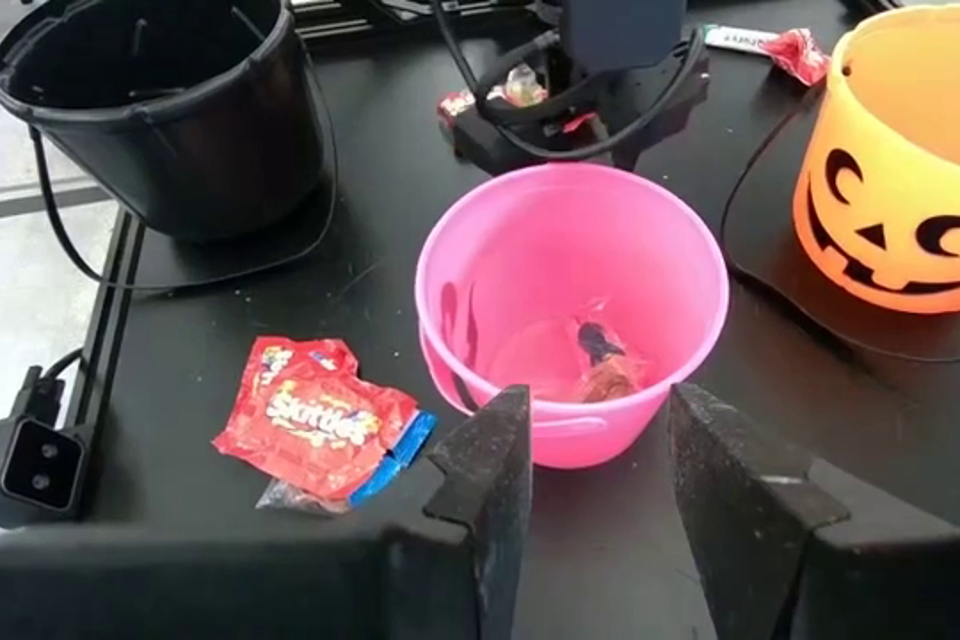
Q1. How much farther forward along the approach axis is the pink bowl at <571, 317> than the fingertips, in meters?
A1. approximately 0.262 meters

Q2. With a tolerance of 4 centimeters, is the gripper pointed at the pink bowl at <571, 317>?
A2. no

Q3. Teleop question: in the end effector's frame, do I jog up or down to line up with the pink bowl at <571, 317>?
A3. down

